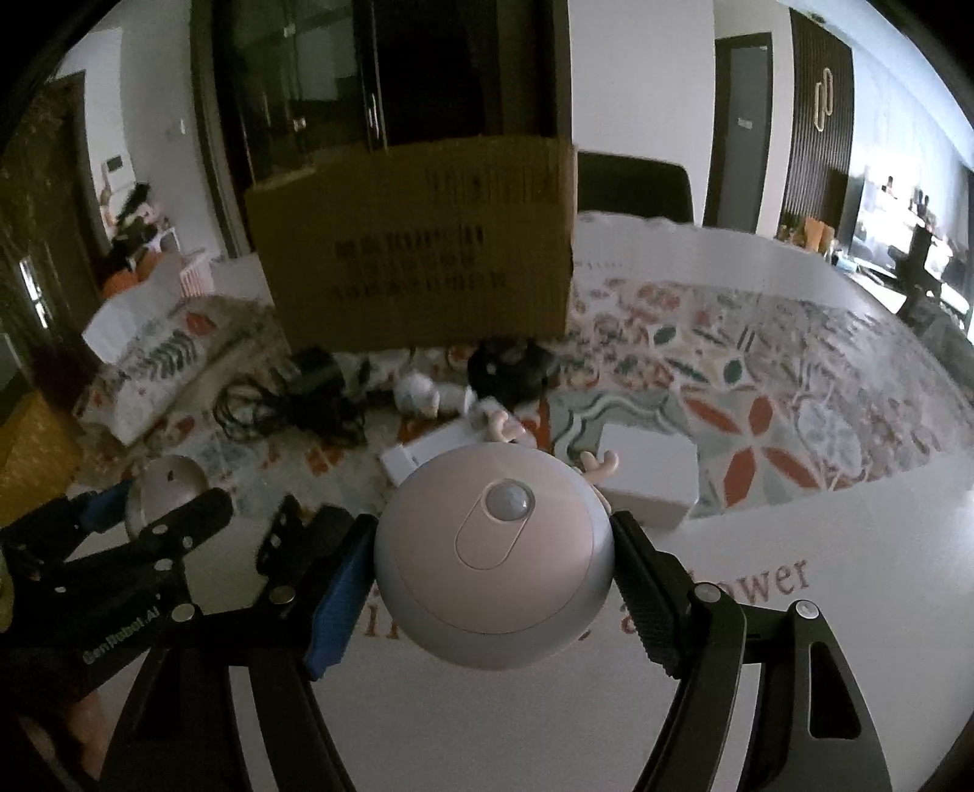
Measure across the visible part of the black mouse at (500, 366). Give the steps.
Physical size ≈ 5.3 cm
Opposite edges: (471, 354), (548, 387)
Size in the image = √((548 - 471)² + (387 - 354)²) = 84 px
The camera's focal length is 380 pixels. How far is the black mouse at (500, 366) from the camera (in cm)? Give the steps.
Depth = focal length × physical size / size in the image = 380 × 5.3 / 84 = 24.0 cm
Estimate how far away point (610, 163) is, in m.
0.670
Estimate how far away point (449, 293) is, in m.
0.252
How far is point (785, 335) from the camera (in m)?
0.298
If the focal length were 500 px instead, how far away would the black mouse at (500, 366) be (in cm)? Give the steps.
Depth = focal length × physical size / size in the image = 500 × 5.3 / 84 = 31.5 cm
